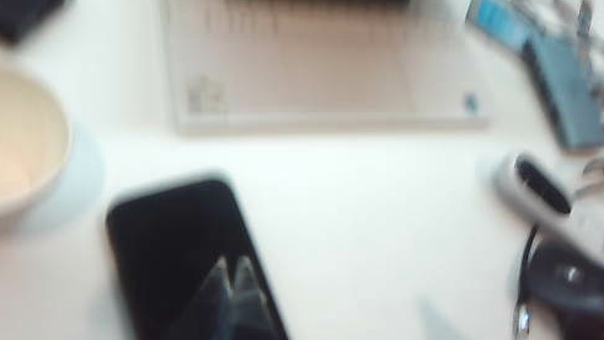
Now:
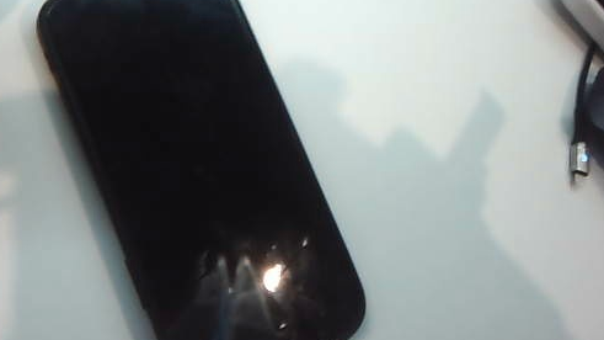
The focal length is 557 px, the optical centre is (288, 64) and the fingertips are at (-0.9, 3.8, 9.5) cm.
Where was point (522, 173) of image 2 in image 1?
[468, 332]
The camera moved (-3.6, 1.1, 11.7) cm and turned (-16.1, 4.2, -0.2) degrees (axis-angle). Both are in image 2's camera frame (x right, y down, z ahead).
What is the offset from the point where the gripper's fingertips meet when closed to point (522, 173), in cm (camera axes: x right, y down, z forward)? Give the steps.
Same point in image 1: (468, 332)
Lens distortion: small
Without the rotation = (468, 332) rotated by (16.1, -4.2, 0.2) degrees = (410, 155)
Parallax in x = 410 − 522 = -112 px
Pixels from centre = 410 − 288 = 122 px
Depth = (focal length × move right − pixels from centre × move ahead) ÷ parallax = (557 × (-3.6) − 122 × 11.7) ÷ (-112) = (-2005.2 − 1427.4) ÷ (-112) = -3432.6 ÷ (-112) = 30.6 cm
Right of the camera = (x − centre x) × depth ÷ focal length = (522 − 288) × 30.6 ÷ 557 = 12.9 cm
Down from the camera = (y − centre y) × depth ÷ focal length = (173 − 64) × 30.6 ÷ 557 = 6.0 cm
Offset = (right, down, depth) − fingertips = (12.9, 6.0, 30.6) − (-0.9, 3.8, 9.5) = (13.8, 2.2, 21.1) cm
Is that point where the fingertips would close? no
